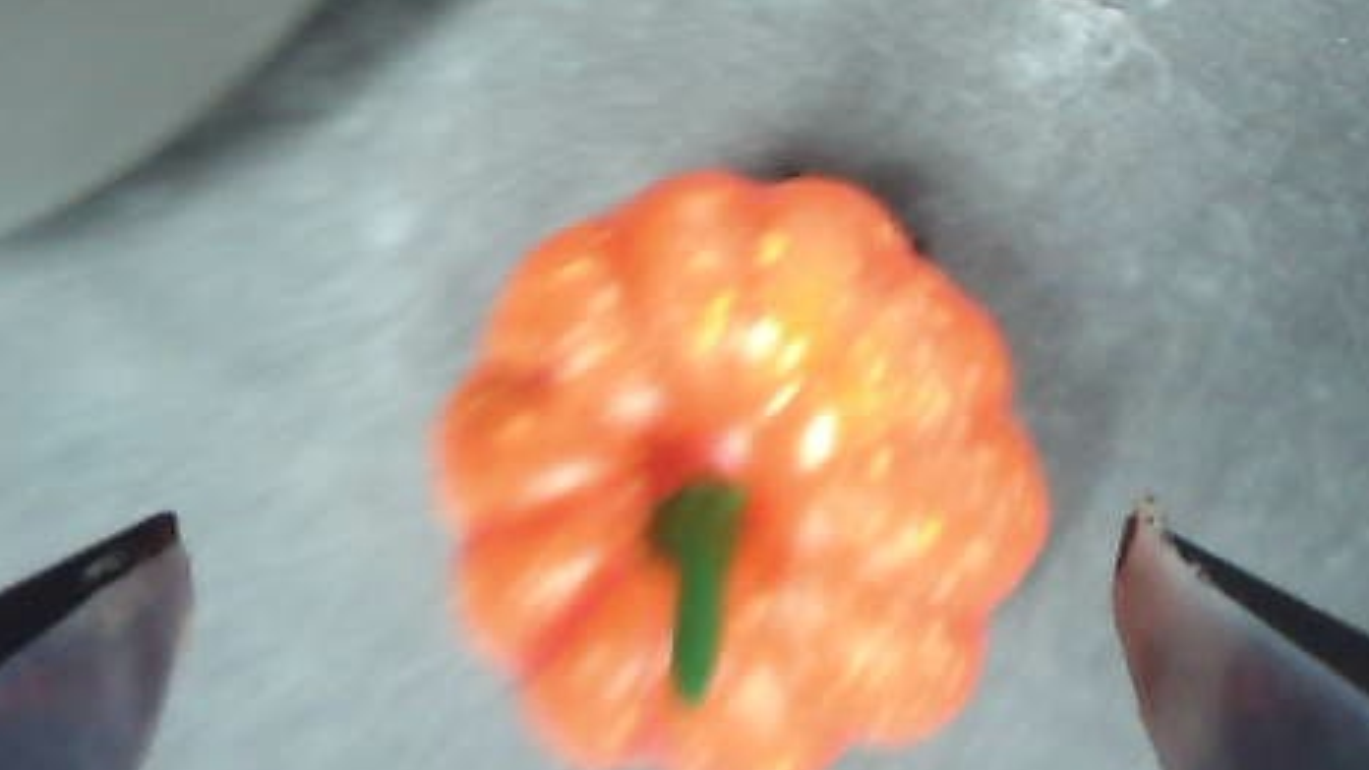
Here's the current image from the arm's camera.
the pumpkin width estimate - 7.8 centimeters.
